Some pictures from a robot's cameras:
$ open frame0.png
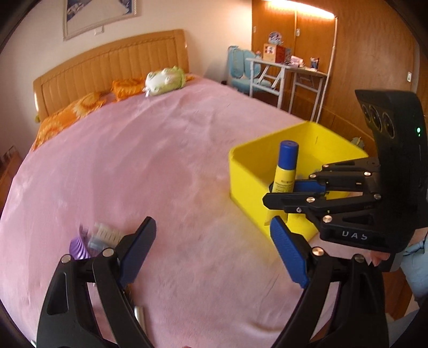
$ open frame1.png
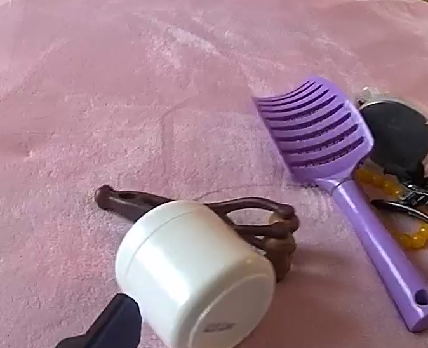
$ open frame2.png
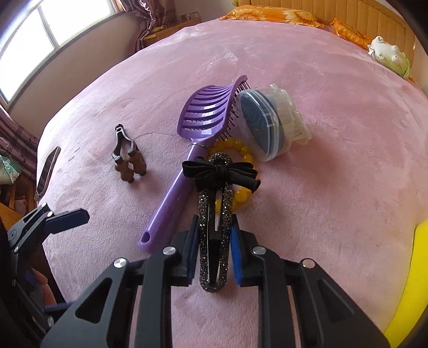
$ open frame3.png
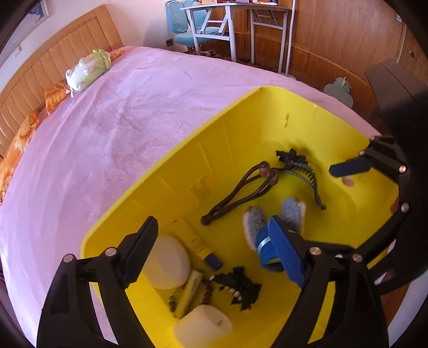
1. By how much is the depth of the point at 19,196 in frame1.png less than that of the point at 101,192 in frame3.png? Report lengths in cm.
3.8 cm
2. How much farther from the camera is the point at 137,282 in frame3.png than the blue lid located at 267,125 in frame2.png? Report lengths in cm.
6.0 cm
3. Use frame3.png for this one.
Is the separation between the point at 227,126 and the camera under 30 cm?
yep
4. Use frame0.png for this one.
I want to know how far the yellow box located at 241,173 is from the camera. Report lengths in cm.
about 30.3 cm
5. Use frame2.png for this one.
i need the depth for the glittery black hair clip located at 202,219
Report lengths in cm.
about 11.3 cm
